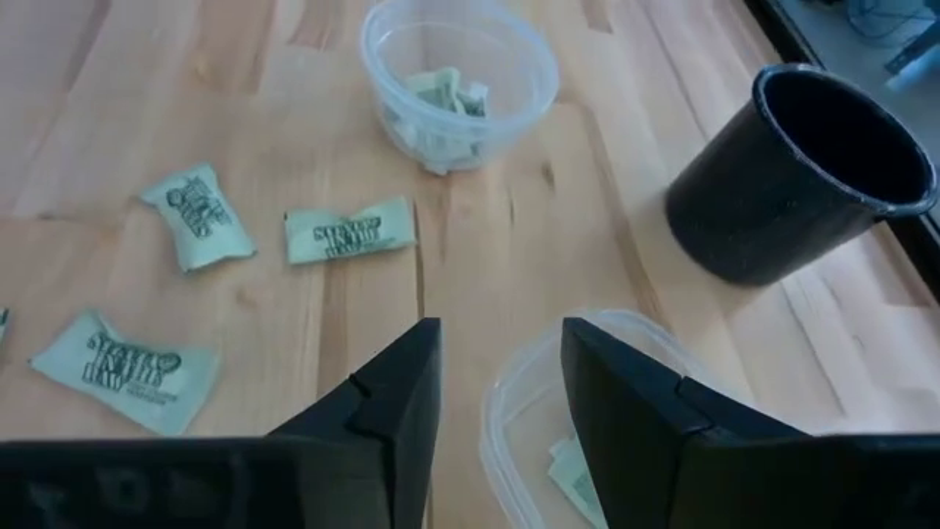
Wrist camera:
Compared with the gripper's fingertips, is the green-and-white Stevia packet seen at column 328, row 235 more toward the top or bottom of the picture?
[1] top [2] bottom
[1]
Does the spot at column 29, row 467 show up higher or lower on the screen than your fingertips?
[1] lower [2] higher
[1]
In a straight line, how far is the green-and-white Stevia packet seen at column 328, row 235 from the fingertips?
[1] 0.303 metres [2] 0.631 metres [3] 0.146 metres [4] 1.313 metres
[3]
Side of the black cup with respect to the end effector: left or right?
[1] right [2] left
[1]
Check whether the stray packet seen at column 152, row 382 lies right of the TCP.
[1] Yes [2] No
[2]
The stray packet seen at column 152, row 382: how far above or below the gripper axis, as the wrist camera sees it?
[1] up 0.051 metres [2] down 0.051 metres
[2]
